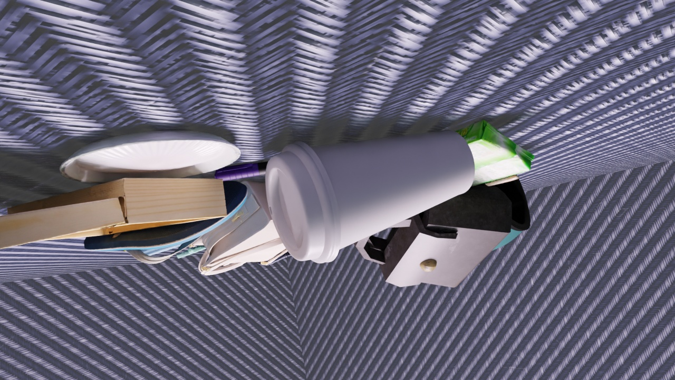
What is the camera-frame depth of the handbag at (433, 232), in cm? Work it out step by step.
Edges: (366, 259), (505, 194)
Physical size across the line of sight ~ 23.0 cm
Apparent size = sqrt((505 - 366)**2 + (259 - 194)**2) = 153 px
Focal length ~ 480 px
Depth = focal length * physical size / apparent size = 480 * 23.0 / 153 = 72.2 cm
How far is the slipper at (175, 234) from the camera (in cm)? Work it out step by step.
Edges: (86, 248), (244, 184)
Physical size across the line of sight ~ 23.7 cm
Apparent size = sqrt((244 - 86)**2 + (248 - 184)**2) = 170 px
Depth = focal length * physical size / apparent size = 480 * 23.7 / 170 = 66.9 cm
